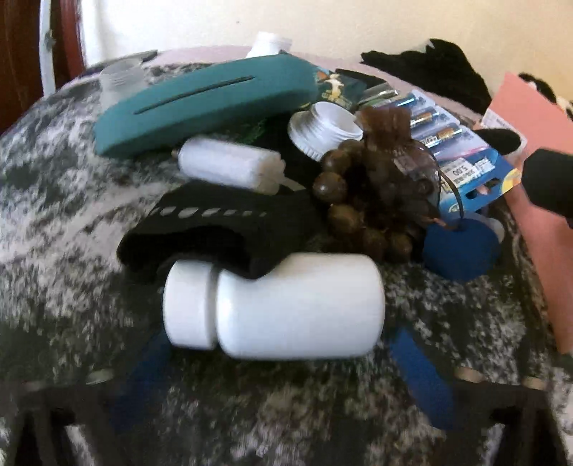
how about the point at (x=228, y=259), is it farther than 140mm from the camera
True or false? False.
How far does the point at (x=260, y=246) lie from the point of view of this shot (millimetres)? Its depth is about 85mm.
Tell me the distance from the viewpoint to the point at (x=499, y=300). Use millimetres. I'd estimate 142mm.
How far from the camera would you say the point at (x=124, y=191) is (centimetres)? It's roughly 15cm from the lens.
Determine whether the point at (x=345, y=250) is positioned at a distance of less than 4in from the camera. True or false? False.
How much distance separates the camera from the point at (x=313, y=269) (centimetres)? 9cm or so.
